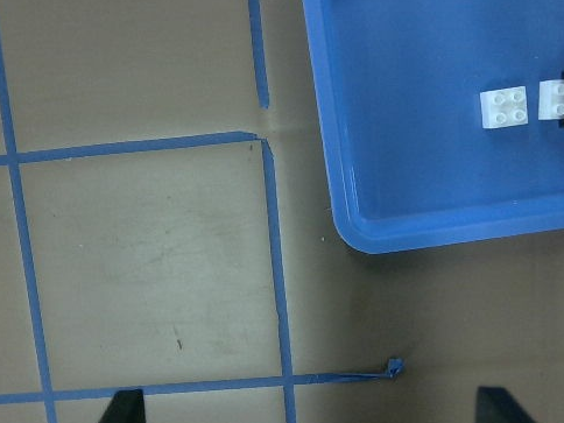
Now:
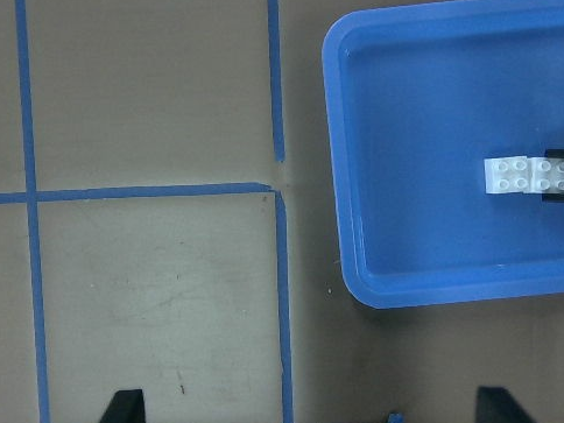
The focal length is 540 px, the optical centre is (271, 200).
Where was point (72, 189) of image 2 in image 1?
[53, 148]
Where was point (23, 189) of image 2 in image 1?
[4, 151]
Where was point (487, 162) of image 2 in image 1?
[483, 95]
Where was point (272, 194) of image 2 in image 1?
[258, 142]
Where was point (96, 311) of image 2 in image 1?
[87, 271]
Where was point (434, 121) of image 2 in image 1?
[425, 55]
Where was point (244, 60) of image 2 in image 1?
[220, 0]
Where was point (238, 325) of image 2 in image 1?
[231, 278]
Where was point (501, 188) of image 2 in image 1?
[498, 122]
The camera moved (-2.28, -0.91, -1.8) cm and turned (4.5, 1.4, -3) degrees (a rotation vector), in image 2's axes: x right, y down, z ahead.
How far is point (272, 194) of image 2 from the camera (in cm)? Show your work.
Same point in image 1: (258, 142)
Lens distortion: small
Corrected for the turn = (258, 142) rotated by (-4.5, -1.4, 3) degrees = (247, 184)
Disparity in x = 247 - 272 = -25 px
Pixels from centre = 247 - 271 = -24 px
Depth = (focal length * move right - pixels from centre * move ahead) / disparity = (540 * (-2.28) - (-24) * (-1.8)) / (-25) = (-1231.2 - 43.2) / (-25) = -1274.4 / (-25) = 51.0 cm
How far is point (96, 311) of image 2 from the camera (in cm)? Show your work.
Same point in image 1: (87, 271)
Lens distortion: small
Corrected for the turn = (87, 271) rotated by (-4.5, -1.4, 3) degrees = (65, 305)
Disparity in x = 65 - 96 = -31 px
Pixels from centre = 65 - 271 = -206 px
Depth = (focal length * move right - pixels from centre * move ahead) / disparity = (540 * (-2.28) - (-206) * (-1.8)) / (-31) = (-1231.2 - 370.8) / (-31) = -1602 / (-31) = 51.7 cm
